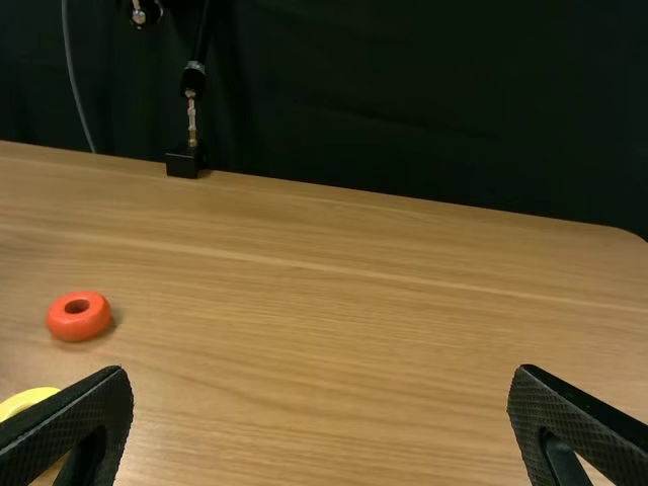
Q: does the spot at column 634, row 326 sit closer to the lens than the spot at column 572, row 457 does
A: No.
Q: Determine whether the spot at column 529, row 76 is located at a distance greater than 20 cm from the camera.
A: Yes.
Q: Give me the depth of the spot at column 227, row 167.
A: 73.6 cm.
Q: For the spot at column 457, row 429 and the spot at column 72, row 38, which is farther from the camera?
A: The spot at column 72, row 38.
